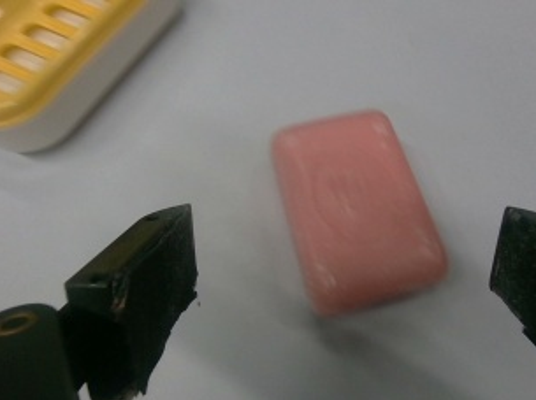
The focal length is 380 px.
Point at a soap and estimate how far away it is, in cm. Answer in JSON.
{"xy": [355, 207], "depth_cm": 14.3}
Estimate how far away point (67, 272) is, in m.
0.164
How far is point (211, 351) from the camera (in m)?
0.151
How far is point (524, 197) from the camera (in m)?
0.180
